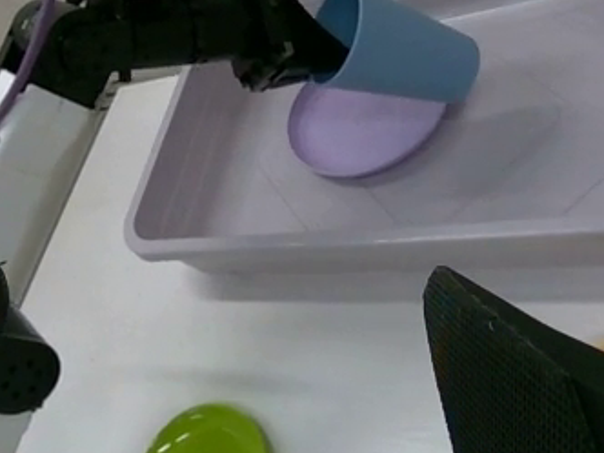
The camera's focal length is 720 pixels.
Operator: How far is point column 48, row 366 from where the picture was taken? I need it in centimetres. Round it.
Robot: around 54 cm
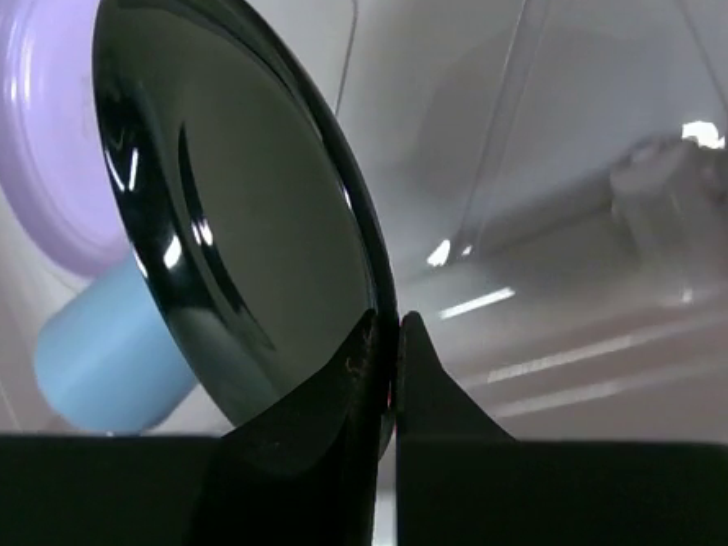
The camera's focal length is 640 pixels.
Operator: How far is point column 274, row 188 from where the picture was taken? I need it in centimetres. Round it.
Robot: around 18 cm
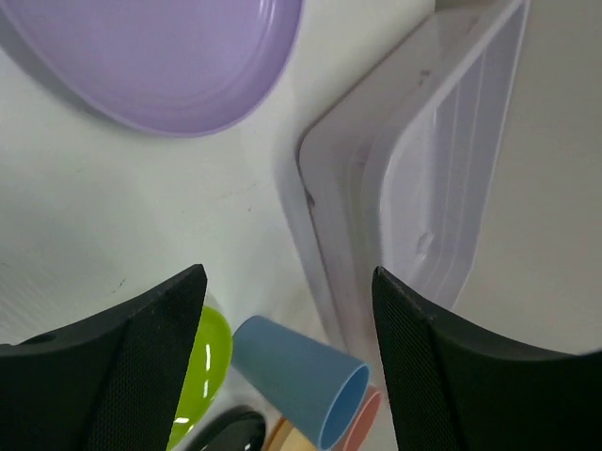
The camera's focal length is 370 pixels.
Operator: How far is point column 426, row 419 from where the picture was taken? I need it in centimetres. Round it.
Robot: around 8 cm
